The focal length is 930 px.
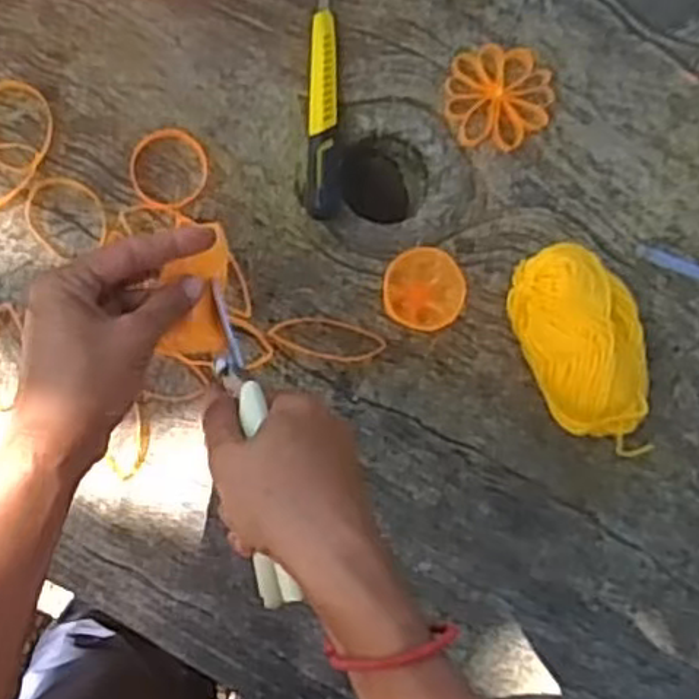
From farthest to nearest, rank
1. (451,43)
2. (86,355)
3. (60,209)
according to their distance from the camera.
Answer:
(451,43) > (60,209) > (86,355)

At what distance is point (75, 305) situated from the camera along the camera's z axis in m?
0.407

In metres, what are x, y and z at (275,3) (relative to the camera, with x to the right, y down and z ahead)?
(-0.048, -0.213, 0.586)

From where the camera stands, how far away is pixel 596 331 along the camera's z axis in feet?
1.794

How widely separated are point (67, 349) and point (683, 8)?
0.462 m

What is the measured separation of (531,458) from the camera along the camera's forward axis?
0.590 metres

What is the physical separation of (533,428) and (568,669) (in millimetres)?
150

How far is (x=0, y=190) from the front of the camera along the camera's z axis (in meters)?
0.538

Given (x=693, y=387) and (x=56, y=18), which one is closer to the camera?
(x=56, y=18)

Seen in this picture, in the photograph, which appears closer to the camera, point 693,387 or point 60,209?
point 60,209

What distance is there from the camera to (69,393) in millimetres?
387

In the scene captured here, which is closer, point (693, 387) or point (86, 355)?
point (86, 355)

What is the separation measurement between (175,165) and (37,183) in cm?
8.4

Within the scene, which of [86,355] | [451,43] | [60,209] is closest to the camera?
[86,355]

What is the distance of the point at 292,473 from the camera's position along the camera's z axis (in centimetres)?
39.3

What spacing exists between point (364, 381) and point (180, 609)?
178mm

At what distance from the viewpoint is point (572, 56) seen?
61.7cm

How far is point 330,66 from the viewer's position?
57.8cm

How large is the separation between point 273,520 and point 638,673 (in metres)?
0.319

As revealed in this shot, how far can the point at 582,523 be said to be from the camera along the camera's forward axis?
59.4 centimetres

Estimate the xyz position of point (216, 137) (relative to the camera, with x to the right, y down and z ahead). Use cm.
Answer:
(-8.2, -12.9, 56.9)

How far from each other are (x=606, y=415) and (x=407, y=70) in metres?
0.240

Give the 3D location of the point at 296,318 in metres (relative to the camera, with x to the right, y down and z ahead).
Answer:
(-0.034, -0.018, 0.572)
